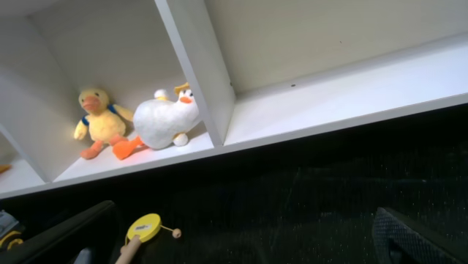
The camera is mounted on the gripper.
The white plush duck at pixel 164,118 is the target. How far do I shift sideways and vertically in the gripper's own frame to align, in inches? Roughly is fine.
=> 4 inches left, 3 inches down
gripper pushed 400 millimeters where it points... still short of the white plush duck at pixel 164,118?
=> no
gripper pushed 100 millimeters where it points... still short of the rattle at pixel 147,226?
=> yes
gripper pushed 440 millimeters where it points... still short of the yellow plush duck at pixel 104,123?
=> no
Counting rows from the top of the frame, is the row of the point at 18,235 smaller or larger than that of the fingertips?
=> larger
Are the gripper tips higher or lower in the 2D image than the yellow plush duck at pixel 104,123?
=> lower
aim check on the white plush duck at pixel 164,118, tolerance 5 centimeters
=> no
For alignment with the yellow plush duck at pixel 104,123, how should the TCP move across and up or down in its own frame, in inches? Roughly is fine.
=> 10 inches left, 5 inches down
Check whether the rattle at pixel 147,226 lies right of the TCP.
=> no
